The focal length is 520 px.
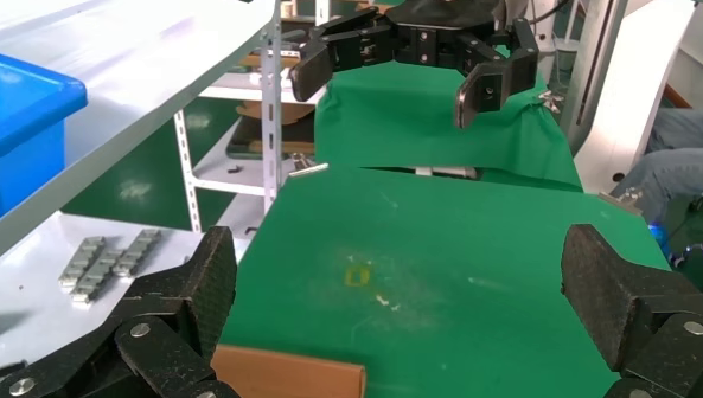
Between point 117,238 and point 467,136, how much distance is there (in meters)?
0.89

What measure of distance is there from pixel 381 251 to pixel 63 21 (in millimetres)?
475

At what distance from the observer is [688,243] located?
2.24 meters

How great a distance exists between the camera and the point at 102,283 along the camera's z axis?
0.82 metres

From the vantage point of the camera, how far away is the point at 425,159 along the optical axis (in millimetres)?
1427

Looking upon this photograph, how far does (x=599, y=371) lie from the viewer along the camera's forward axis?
22.36 inches

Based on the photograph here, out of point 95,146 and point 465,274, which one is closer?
point 95,146

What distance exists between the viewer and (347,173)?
0.91 metres

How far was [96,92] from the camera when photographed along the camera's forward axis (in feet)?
1.52

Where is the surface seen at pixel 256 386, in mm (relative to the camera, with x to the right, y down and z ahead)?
(-98, 194, 530)

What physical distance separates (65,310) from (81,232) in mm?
209

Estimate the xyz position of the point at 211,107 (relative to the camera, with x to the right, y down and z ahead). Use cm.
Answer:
(-83.6, -55.0, 311.5)

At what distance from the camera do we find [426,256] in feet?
2.39

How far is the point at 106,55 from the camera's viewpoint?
53.1 centimetres

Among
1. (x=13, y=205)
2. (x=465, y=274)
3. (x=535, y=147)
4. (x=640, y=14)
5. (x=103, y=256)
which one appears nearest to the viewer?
(x=13, y=205)

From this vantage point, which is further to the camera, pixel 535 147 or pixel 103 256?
pixel 535 147

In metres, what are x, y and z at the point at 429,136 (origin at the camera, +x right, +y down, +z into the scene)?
(0.212, -0.168, 1.393)

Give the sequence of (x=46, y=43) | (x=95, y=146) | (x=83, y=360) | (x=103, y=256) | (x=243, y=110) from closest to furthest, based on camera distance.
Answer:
(x=83, y=360) < (x=95, y=146) < (x=46, y=43) < (x=103, y=256) < (x=243, y=110)

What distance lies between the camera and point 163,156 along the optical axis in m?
2.59

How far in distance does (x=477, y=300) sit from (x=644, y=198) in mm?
1383

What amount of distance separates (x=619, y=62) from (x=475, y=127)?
74.7cm

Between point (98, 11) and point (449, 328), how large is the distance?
56.0 centimetres

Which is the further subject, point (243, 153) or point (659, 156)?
point (243, 153)
